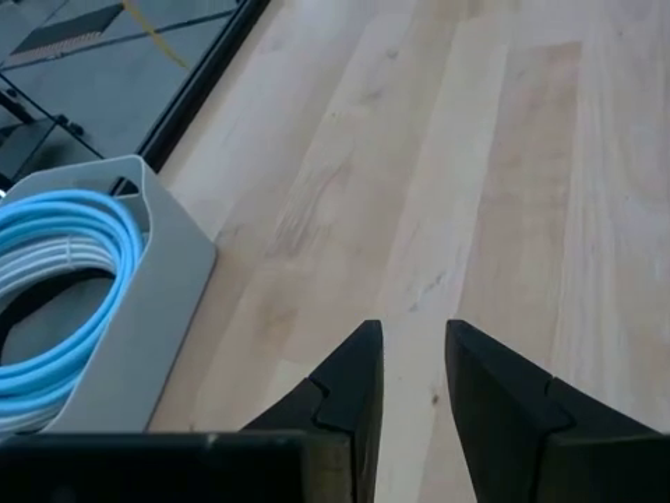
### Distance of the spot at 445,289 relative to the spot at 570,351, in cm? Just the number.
6.7

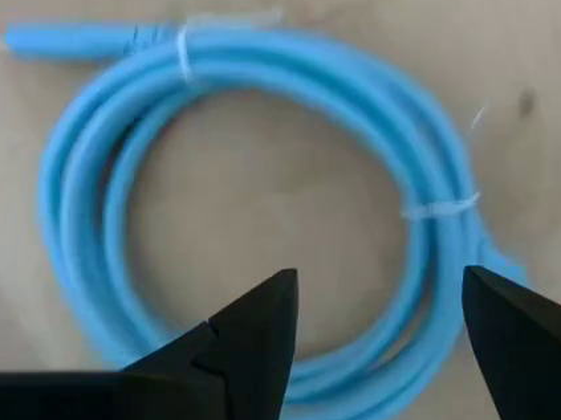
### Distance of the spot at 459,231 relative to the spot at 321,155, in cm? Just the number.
5.1

